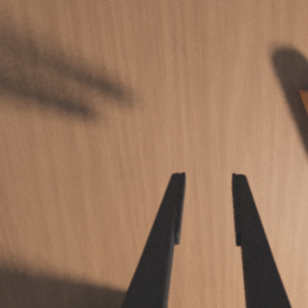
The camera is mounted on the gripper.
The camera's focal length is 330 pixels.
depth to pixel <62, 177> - 17.2 cm
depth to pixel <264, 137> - 17.7 cm
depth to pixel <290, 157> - 18.3 cm
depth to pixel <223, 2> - 15.2 cm
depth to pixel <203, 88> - 16.5 cm
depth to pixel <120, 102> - 16.3 cm
